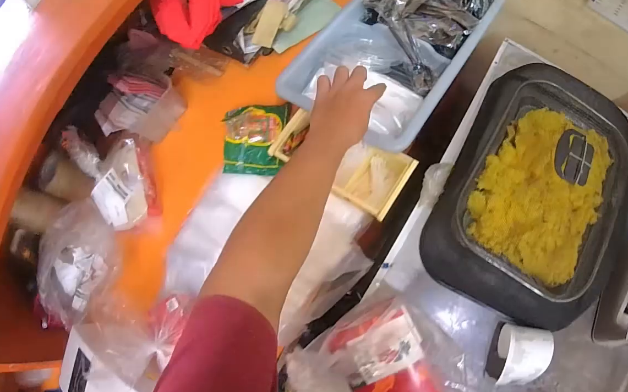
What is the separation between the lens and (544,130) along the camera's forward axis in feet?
1.710

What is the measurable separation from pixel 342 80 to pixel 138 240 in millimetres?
546

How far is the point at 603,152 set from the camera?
1.550 feet

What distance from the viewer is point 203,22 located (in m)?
0.529

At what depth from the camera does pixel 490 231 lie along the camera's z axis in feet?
1.603

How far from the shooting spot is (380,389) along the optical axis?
1.268 feet

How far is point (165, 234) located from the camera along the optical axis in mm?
700

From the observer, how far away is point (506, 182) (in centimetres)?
50.5

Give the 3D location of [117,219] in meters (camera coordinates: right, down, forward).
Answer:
(-0.433, 0.045, 0.651)

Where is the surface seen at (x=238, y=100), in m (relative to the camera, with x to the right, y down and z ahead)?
(-0.182, -0.222, 0.765)

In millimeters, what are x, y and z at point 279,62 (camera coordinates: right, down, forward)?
(-90, -318, 769)

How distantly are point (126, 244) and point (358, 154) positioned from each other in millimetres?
542

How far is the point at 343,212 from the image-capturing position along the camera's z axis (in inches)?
23.02

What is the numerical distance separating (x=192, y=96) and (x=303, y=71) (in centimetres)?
31.1

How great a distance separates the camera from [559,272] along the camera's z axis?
44.3cm

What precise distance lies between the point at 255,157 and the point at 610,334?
0.779 meters

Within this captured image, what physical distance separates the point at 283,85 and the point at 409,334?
1.611 feet
